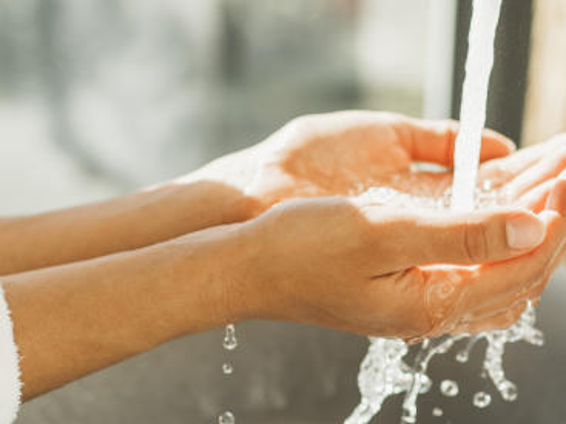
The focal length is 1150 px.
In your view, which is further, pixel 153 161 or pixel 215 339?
pixel 153 161

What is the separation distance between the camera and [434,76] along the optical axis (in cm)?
154

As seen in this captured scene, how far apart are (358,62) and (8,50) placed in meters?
0.74

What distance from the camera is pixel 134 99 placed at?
2.60 metres

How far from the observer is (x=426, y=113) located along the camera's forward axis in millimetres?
1555

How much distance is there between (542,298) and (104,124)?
5.99 ft

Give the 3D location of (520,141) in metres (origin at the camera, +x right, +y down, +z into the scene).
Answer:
(0.28, -0.08, 1.35)

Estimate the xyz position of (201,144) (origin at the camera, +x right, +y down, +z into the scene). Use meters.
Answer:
(-0.18, -0.15, 2.65)

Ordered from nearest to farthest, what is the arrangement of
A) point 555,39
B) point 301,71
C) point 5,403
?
point 5,403 → point 555,39 → point 301,71

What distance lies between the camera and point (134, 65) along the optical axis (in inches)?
101

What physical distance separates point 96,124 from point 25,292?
76.5 inches

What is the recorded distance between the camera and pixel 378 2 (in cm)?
252

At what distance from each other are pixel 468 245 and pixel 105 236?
1.18ft

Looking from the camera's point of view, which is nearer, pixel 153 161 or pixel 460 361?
pixel 460 361

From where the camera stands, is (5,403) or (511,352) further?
(511,352)

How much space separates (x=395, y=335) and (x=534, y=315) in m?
0.23

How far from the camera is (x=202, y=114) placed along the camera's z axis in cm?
261

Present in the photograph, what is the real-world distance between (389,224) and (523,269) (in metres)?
0.10

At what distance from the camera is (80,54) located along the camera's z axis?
2.56 meters

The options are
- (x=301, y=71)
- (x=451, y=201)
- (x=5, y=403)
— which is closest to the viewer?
(x=5, y=403)

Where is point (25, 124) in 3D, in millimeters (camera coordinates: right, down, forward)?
(-564, -191, 2645)

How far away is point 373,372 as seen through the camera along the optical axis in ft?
3.03

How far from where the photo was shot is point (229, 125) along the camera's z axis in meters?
2.62
